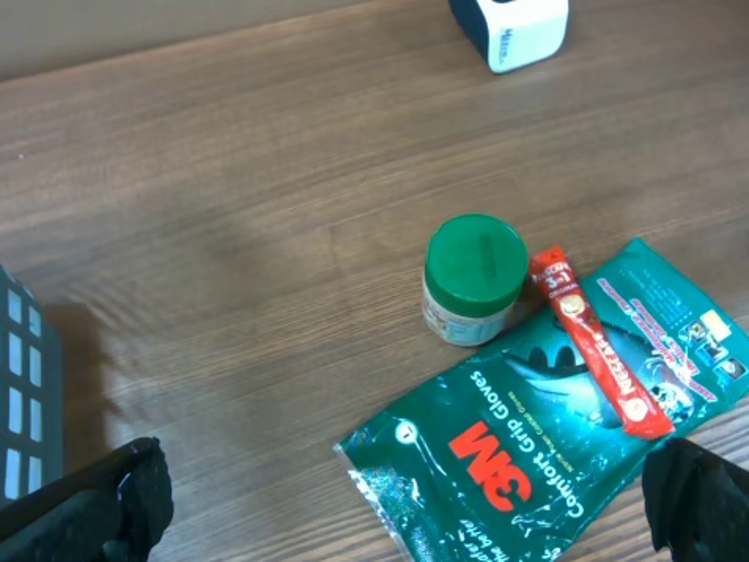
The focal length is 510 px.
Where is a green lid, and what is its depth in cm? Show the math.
Pixel: (474, 265)
Edges: (475, 214), (475, 317)
Size in the image = 317 - 214 = 103 px
True size ≈ 6.8 cm
Distance = focal length · true size / size in the image = 510 · 6.8 / 103 = 33.7 cm
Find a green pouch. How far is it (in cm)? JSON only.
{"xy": [496, 457], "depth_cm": 33.6}
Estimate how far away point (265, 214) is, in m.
0.442
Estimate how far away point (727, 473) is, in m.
0.077
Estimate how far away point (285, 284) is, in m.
0.412
